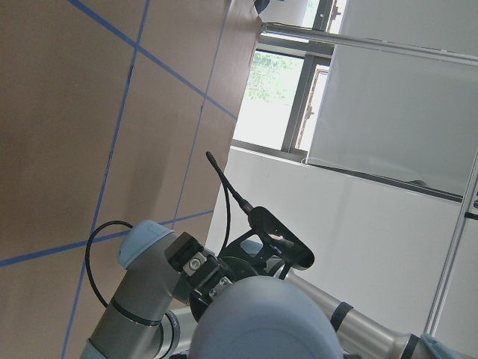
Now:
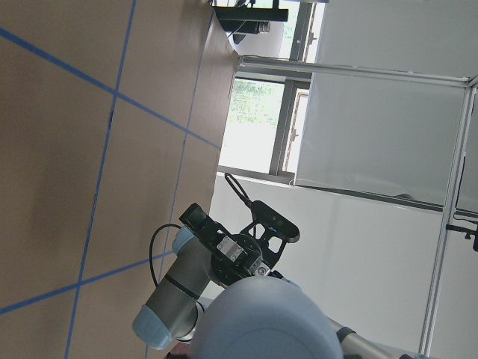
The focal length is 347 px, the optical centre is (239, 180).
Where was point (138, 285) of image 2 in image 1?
hidden
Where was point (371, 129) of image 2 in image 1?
[390, 111]
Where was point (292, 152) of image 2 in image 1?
[306, 130]
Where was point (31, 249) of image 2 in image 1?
[45, 201]
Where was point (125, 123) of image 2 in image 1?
[144, 80]
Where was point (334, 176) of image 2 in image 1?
[348, 158]
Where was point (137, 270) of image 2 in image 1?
hidden
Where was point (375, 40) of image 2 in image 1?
[403, 18]
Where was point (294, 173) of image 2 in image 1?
[307, 152]
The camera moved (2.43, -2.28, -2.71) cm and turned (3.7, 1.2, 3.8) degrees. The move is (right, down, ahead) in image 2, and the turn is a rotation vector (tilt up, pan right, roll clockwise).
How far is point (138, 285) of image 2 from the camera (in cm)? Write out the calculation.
Same point in image 1: hidden, so can't triangulate
Depth ≈ 97.3 cm
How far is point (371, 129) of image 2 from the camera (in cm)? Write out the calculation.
Same point in image 1: (390, 111)
Lens distortion: small
Without the rotation = (390, 111) rotated by (-3.7, -1.2, -3.8) degrees = (376, 125)
Disparity in x = 376 - 371 = 5 px, too small to triangulate
Depth ≈ 263.8 cm
